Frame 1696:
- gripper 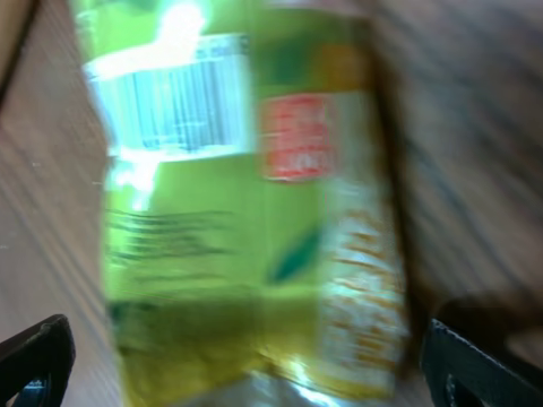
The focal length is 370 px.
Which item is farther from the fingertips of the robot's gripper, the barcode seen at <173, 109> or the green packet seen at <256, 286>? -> barcode
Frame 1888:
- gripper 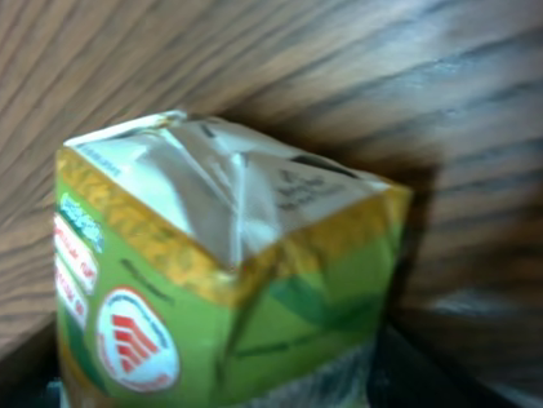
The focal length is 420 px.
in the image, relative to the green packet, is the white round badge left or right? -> left
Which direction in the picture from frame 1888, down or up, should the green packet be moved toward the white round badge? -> down
